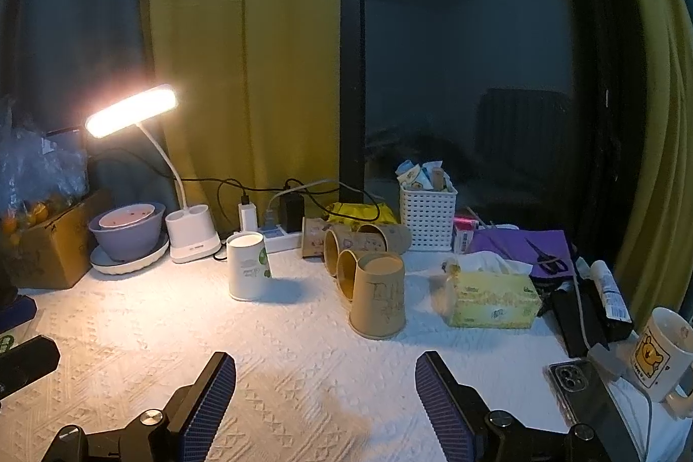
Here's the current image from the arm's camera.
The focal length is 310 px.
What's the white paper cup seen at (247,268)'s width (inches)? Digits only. 2.3
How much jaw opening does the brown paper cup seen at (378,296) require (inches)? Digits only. 2.4
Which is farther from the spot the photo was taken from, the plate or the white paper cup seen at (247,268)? plate
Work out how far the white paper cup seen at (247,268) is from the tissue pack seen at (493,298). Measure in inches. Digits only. 12.9
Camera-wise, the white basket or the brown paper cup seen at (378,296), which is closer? brown paper cup
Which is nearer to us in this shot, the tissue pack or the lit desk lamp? tissue pack
